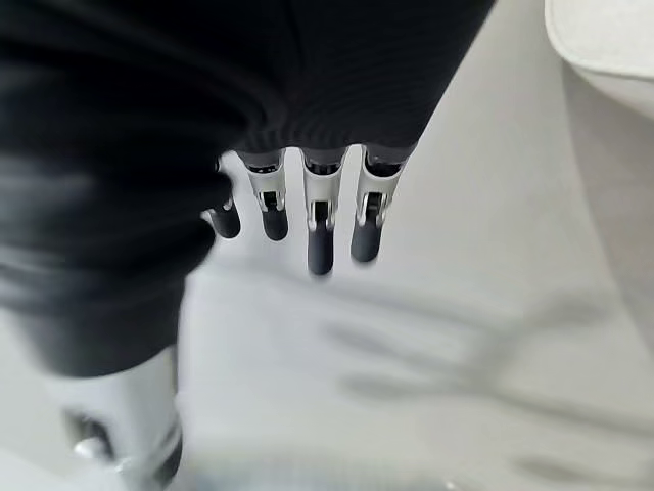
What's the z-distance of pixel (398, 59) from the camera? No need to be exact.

6 centimetres.

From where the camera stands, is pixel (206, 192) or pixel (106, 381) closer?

Pixel (206, 192).

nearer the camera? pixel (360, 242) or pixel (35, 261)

Pixel (35, 261).

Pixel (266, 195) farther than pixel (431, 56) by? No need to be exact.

9 centimetres.

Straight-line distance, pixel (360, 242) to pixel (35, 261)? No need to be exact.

17 centimetres.

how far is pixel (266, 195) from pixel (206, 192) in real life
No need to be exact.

9 centimetres.

